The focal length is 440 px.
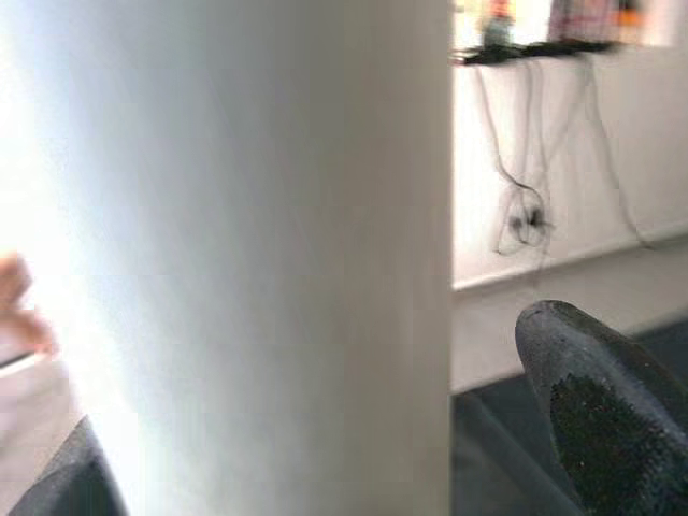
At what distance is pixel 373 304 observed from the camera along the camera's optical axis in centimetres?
5.2

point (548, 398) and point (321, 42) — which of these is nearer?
point (321, 42)

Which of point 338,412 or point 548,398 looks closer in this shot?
point 338,412

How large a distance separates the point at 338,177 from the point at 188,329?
25 millimetres

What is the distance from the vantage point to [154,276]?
0.156ft

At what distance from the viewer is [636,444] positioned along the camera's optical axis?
0.061 metres

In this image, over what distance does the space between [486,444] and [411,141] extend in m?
0.228

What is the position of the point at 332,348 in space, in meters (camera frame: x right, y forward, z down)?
(-0.001, 0.051, 0.011)

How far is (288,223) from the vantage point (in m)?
0.046

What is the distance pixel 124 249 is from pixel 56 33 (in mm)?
28

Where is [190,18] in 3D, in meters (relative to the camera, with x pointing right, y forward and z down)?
(-0.014, 0.039, -0.021)

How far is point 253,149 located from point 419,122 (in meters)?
0.020

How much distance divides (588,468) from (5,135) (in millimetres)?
95

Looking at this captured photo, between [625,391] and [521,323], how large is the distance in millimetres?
31

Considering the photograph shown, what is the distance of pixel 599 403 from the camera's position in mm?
67

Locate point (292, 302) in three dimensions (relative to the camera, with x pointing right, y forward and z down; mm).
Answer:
(-6, 49, 5)

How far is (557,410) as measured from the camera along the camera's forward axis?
7.7 cm

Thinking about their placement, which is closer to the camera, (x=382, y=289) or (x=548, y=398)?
(x=382, y=289)

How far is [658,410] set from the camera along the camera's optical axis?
0.058m

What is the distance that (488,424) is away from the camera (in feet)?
0.809

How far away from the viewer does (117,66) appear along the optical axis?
0.146 feet
